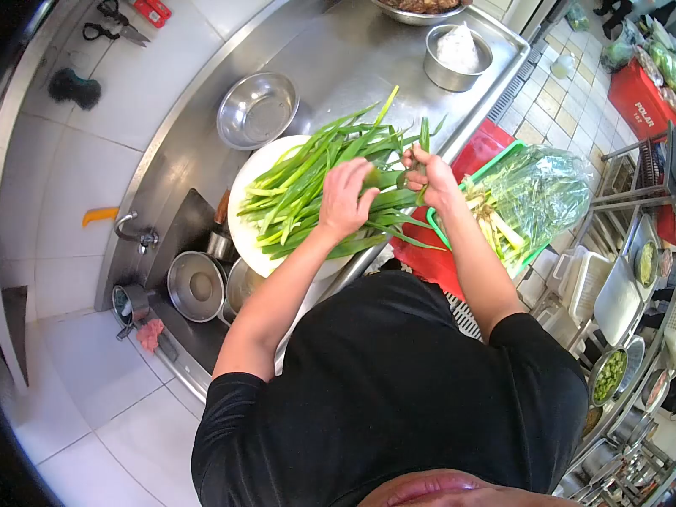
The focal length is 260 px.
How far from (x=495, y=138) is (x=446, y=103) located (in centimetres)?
37.1

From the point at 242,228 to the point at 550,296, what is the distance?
1.660 metres

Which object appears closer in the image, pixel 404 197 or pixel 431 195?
pixel 431 195

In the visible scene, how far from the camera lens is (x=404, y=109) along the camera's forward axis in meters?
0.635

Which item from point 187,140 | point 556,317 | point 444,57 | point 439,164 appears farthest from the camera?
point 556,317

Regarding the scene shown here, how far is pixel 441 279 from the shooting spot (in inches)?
35.20

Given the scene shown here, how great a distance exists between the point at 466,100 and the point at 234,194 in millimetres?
696

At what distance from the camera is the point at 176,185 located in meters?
0.763

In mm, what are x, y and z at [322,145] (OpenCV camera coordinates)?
(-41, -248, 566)

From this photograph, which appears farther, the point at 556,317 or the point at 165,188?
the point at 556,317

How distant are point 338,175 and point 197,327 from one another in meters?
0.905

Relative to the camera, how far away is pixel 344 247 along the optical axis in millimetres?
593

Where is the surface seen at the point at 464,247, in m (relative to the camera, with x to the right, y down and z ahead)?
(0.219, -0.009, 0.418)

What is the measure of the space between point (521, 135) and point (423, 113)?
121.3cm

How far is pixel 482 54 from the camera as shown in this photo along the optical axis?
1.588 ft

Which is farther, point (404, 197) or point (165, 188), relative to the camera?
point (165, 188)

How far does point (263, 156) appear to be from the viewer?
60.7cm

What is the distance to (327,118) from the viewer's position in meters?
0.673

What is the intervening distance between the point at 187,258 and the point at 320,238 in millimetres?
786

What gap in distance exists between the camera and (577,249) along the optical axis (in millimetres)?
969

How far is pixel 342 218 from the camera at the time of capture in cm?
45.9

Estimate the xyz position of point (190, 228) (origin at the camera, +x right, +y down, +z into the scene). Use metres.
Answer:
(-0.601, -0.090, 0.937)

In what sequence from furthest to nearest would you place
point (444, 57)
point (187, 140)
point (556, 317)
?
point (556, 317), point (187, 140), point (444, 57)
